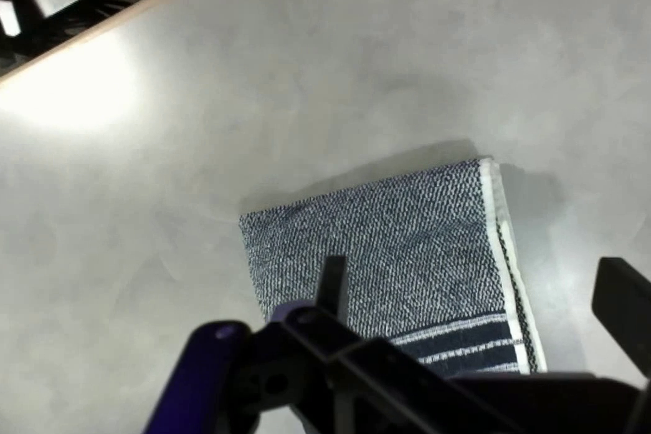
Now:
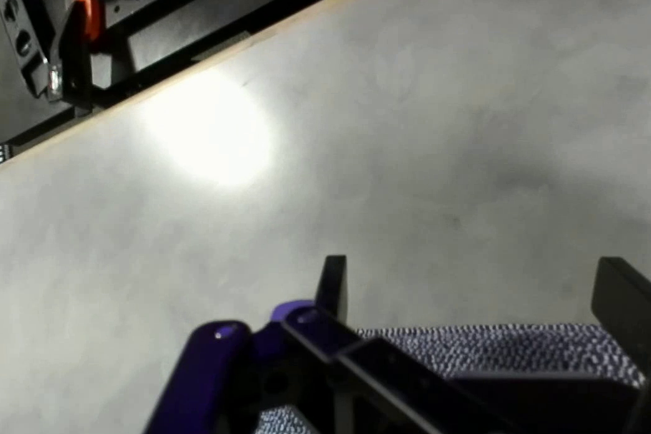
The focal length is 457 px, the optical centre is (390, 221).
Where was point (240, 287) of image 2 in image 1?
[212, 186]
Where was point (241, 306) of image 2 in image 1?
[216, 199]
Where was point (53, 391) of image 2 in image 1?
[59, 298]
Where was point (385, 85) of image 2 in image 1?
[295, 23]
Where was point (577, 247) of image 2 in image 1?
[436, 122]
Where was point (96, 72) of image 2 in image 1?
[6, 19]
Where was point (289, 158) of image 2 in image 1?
[230, 85]
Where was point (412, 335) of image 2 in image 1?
[347, 191]
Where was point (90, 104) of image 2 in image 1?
[11, 53]
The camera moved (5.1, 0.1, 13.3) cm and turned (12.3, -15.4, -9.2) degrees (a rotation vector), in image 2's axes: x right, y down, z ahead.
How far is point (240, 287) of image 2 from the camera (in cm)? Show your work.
In image 1: (212, 186)
Lens distortion: small
With the camera's turn undone = (212, 186) rotated by (-12.3, 15.4, 9.2) degrees = (342, 267)
Shift in x = 342 − 240 = 102 px
Pixels from centre = 342 − 390 = -48 px
Depth = (focal length × move right − pixels from centre × move ahead) ÷ shift = (457 × 5.1 − (-48) × 13.3) ÷ 102 = (2330.7 − (-638.4)) ÷ 102 = 2969.1 ÷ 102 = 29.1 cm
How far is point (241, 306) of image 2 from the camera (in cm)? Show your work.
In image 1: (216, 199)
Lens distortion: small
With the camera's turn undone = (216, 199) rotated by (-12.3, 15.4, 9.2) degrees = (343, 280)
Shift in x = 343 − 241 = 102 px
Pixels from centre = 343 − 390 = -47 px
Depth = (focal length × move right − pixels from centre × move ahead) ÷ shift = (457 × 5.1 − (-47) × 13.3) ÷ 102 = (2330.7 − (-625.1)) ÷ 102 = 2955.8 ÷ 102 = 29.0 cm
